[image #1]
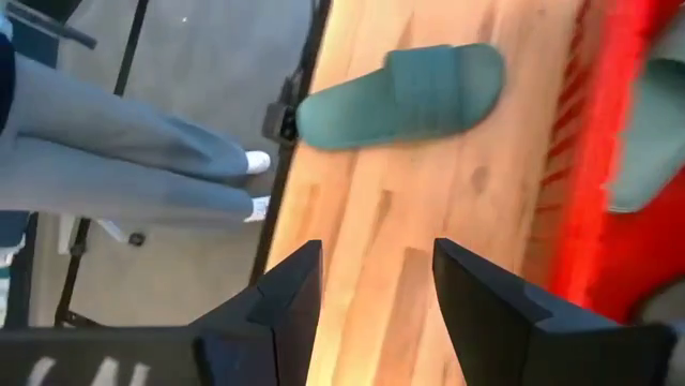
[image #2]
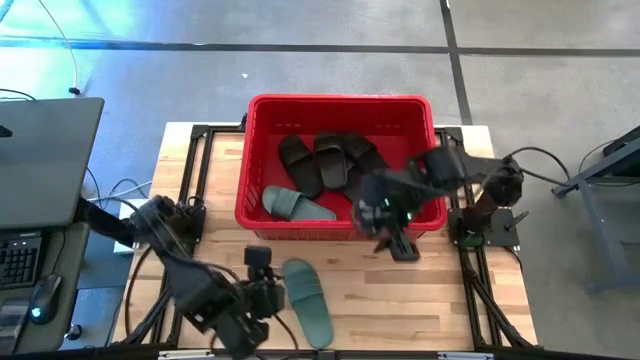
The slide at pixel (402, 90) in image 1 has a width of 10.1 cm.
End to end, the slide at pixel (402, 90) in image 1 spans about 25.3 cm.
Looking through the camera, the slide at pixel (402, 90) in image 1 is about 38.5 cm away.
